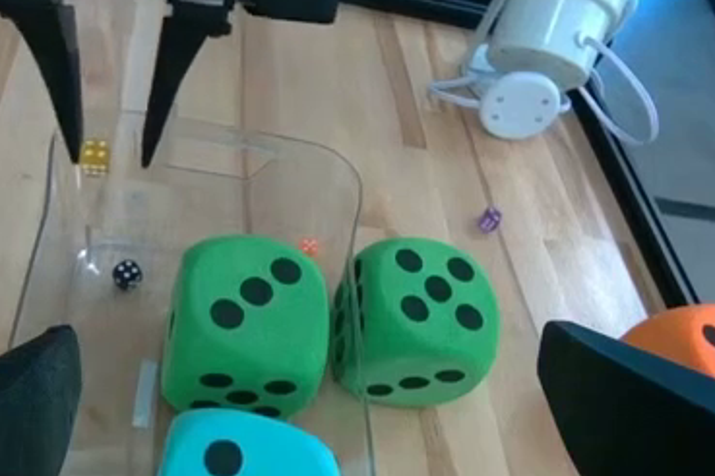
<question>Of the small black die at (126, 273) and the green die at (429, 314), which is farther away from the fingertips on the gripper?</question>
<answer>The small black die</answer>
<question>Left or right: in which direction does the tiny yellow die at (92, 161) need to move to be horizontally centred, with the camera kept still?</question>
<answer>Right</answer>
<question>Which direction on screen, down or up, brings the small black die at (126, 273) to the tiny yellow die at (92, 161)?</question>
<answer>Up</answer>
